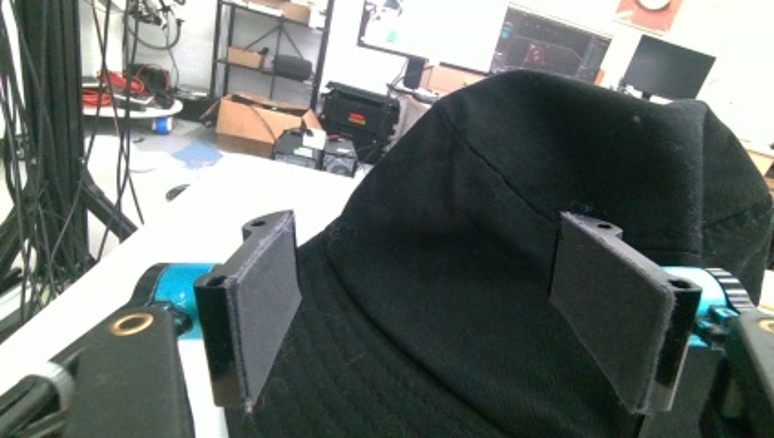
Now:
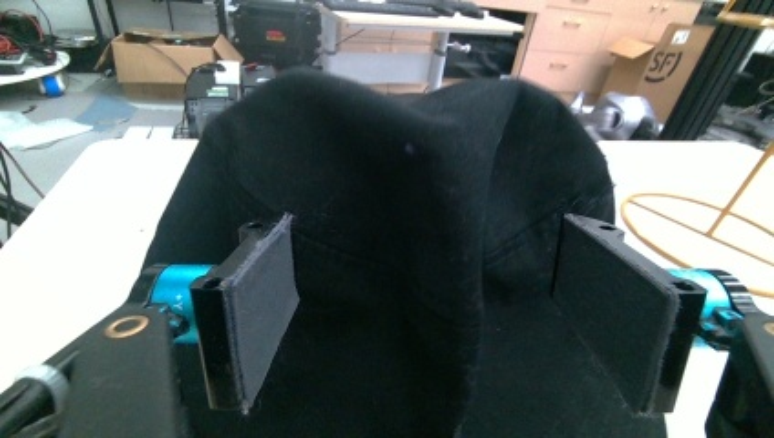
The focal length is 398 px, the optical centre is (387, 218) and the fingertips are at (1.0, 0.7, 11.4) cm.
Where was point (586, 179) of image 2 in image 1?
[752, 200]
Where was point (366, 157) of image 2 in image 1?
[584, 130]
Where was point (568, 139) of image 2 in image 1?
[735, 163]
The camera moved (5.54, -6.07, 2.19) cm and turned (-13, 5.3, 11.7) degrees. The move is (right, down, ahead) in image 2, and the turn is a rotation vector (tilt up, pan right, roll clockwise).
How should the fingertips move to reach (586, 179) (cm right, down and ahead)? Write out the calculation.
Same point in image 1: (752, 200)
Lens distortion: small
With the camera's turn undone = (752, 200) rotated by (13, -5.3, -11.7) degrees = (688, 43)
Parallax in y = 43 − 179 = -136 px
Pixels from centre = 43 − 218 = -175 px
Depth = (focal length × move down − pixels from centre × move ahead) ÷ parallax = (398 × (-6.07) − (-175) × 2.19) ÷ (-136) = (-2415.86 − (-383.25)) ÷ (-136) = -2032.61 ÷ (-136) = 14.9 cm
Right of the camera = (x − centre x) × depth ÷ focal length = (586 − 387) × 14.9 ÷ 398 = 7.5 cm
Down from the camera = (y − centre y) × depth ÷ focal length = (179 − 218) × 14.9 ÷ 398 = -1.5 cm
From the fingertips = (right, down, depth) − fingertips = (7.5, -1.5, 14.9) − (1.0, 0.7, 11.4) = (6.5, -2.2, 3.5) cm
Between the fingers? no
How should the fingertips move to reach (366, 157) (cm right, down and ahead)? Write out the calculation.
Same point in image 1: (584, 130)
Lens distortion: small
With the camera's turn undone = (584, 130) rotated by (13, -5.3, -11.7) degrees = (523, -3)
Parallax in y = -3 − 157 = -160 px
Pixels from centre = -3 − 218 = -221 px
Depth = (focal length × move down − pixels from centre × move ahead) ÷ parallax = (398 × (-6.07) − (-221) × 2.19) ÷ (-160) = (-2415.86 − (-483.99)) ÷ (-160) = -1931.87 ÷ (-160) = 12.1 cm
Right of the camera = (x − centre x) × depth ÷ focal length = (366 − 387) × 12.1 ÷ 398 = -0.6 cm
Down from the camera = (y − centre y) × depth ÷ focal length = (157 − 218) × 12.1 ÷ 398 = -1.9 cm
From the fingertips = (right, down, depth) − fingertips = (-0.6, -1.9, 12.1) − (1.0, 0.7, 11.4) = (-1.6, -2.6, 0.7) cm
Between the fingers? no
